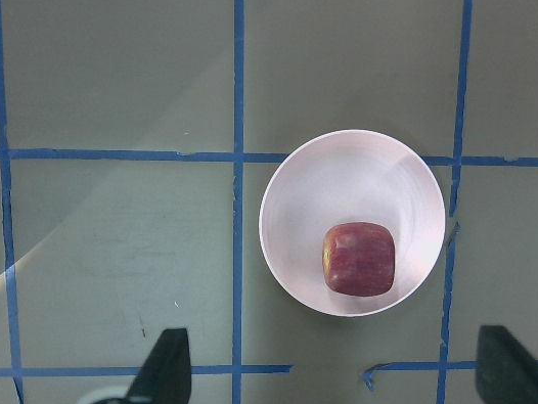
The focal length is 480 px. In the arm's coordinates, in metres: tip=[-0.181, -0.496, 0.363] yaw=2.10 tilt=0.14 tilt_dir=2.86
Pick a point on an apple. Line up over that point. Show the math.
Apple: at (358, 257)
Where the gripper would land: (283, 224)
Gap right in the picture ≈ 0.066 m
Gap up in the picture ≈ -0.025 m
Picture right, in the arm's axes = (cos(yaw), sin(yaw)) = (cos(2.10), sin(2.10)) = (-0.505, 0.863)
Picture up, in the arm's axes = (-sin(yaw), cos(yaw)) = (-0.863, -0.505)
Move = gap right · picture right + gap up · picture up = 0.066 · (-0.505, 0.863) + (-0.025) · (-0.863, -0.505) = (-0.012, 0.070) m
Target = tip + move = (-0.181, -0.496) + (-0.012, 0.070) = (-0.193, -0.426) m
Distance to move = √((-0.012)² + 0.070²) = 0.071 m
Lined up already (within 0.02 m)? 0.071 ≥ 0.02, so no
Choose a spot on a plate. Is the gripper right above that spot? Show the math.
Plate: at (305, 184)
Where the gripper would land: (283, 224)
Gap right in the picture ≈ 0.024 m
Gap up in the picture ≈ 0.041 m
Picture right, in the arm's axes = (cos(yaw), sin(yaw)) = (cos(2.10), sin(2.10)) = (-0.505, 0.863)
Picture up, in the arm's axes = (-sin(yaw), cos(yaw)) = (-0.863, -0.505)
Move = gap right · picture right + gap up · picture up = 0.024 · (-0.505, 0.863) + 0.041 · (-0.863, -0.505) = (-0.048, 0.000) m
Target = tip + move = (-0.181, -0.496) + (-0.048, 0.000) = (-0.229, -0.496) m
Distance to move = √((-0.048)² + 0.000²) = 0.048 m
Lined up (within 0.02 m)? 0.048 ≥ 0.02, so no
